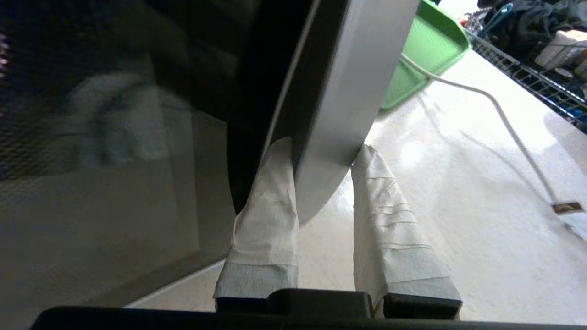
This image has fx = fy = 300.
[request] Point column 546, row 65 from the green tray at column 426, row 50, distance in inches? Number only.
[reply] 20
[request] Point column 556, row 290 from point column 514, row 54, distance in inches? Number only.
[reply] 30
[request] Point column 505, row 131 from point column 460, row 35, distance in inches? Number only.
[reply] 10
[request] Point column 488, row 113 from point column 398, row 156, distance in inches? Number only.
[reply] 9
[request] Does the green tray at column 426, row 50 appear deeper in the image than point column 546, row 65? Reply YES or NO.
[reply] NO
